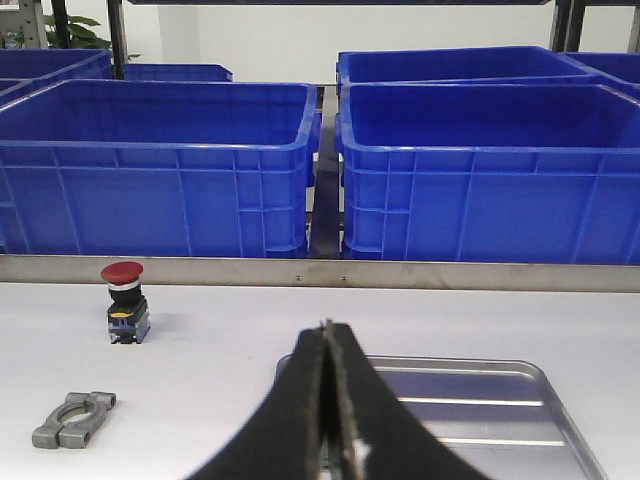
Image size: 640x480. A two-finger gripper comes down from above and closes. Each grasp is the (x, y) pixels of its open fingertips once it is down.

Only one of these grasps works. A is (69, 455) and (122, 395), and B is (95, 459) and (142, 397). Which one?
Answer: A

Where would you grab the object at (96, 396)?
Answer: [[39, 418], [115, 424]]

